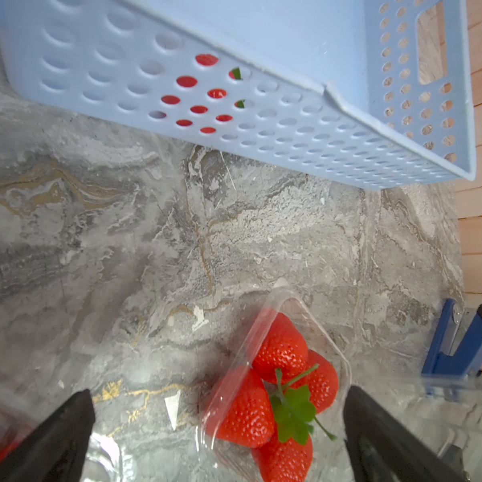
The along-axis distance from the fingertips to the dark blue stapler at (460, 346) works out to 19 cm.
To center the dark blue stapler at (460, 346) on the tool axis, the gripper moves 31 cm to the right and 17 cm down.
